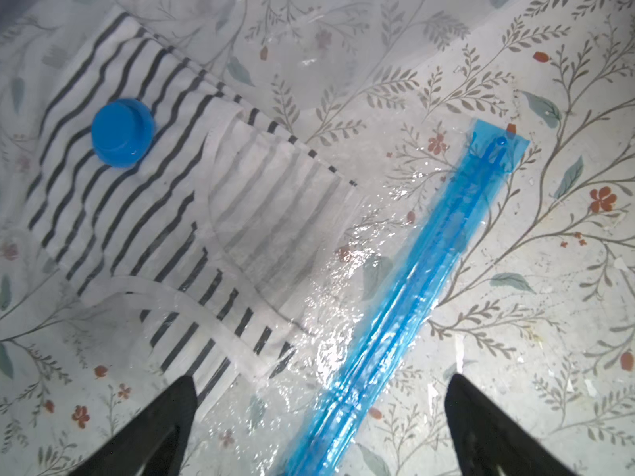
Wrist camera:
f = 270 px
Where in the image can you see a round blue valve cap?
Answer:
(122, 131)
